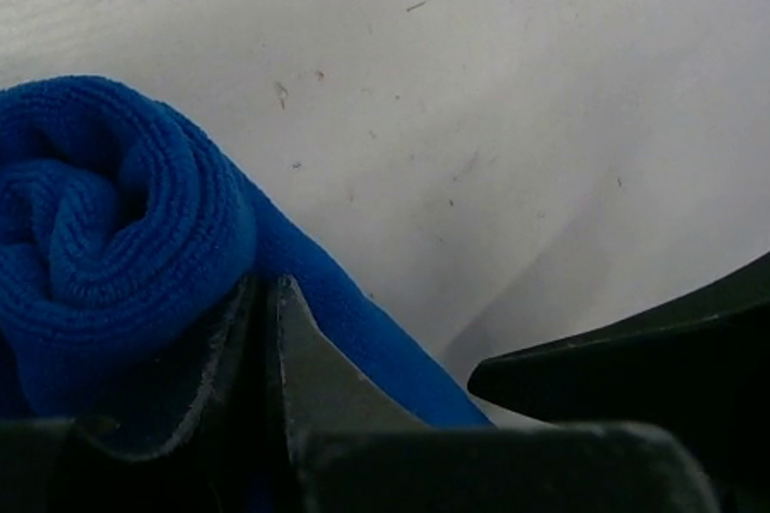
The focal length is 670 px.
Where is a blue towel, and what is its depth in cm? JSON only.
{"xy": [74, 223], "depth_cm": 11.9}
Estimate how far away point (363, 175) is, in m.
0.202
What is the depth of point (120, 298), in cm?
11.2
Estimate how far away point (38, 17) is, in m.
0.145
